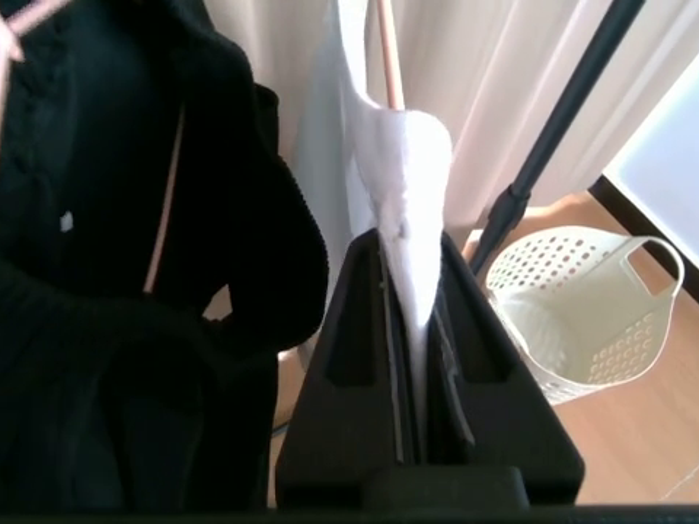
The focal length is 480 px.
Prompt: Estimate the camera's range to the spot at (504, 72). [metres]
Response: 0.705

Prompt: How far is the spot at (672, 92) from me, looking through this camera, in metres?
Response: 1.117

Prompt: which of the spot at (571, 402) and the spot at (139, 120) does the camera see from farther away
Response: spot at (571, 402)

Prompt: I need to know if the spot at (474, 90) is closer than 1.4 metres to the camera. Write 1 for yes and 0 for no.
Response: 1

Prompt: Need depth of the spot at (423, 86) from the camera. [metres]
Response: 0.676

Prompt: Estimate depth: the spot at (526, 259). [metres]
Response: 1.160

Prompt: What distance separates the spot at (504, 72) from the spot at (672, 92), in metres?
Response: 0.698

